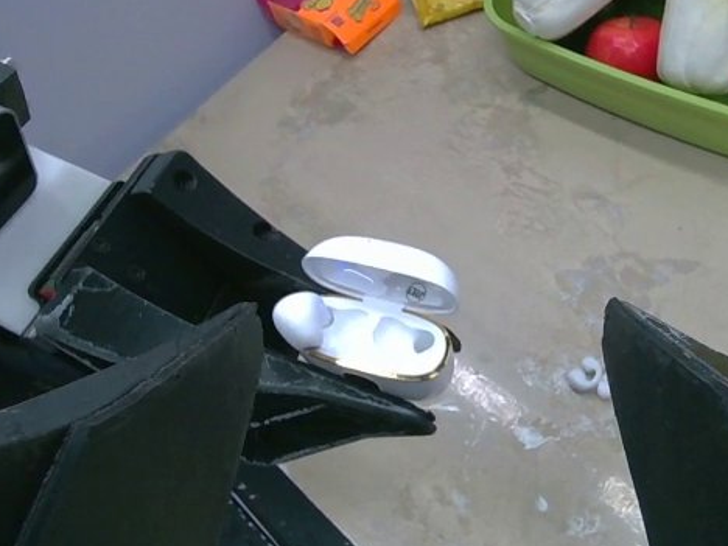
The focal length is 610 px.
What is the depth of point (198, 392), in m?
0.11
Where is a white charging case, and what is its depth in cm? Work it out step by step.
Location: (383, 339)
Opposite edges: (361, 377), (397, 243)
Apparent span = sqrt((397 - 361)^2 + (377 - 243)^2) = 139 px
Actual span: about 4.3 cm
Distance from the camera = focal length * actual span / apparent span = 610 * 4.3 / 139 = 18.9 cm
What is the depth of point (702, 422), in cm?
9.2
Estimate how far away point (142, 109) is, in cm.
73.0
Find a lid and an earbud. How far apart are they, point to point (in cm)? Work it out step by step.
Lid: at (355, 266), depth: about 19.5 cm
Earbud: at (301, 316), depth: about 19.2 cm
Offset in the image plane: about 2.3 cm
Depth offset = 19.5 - 19.2 = 0.3 cm
Total distance = sqrt(offset in the image plane^2 + depth offset^2) = sqrt(2.3^2 + 0.3^2) = 2.3 cm
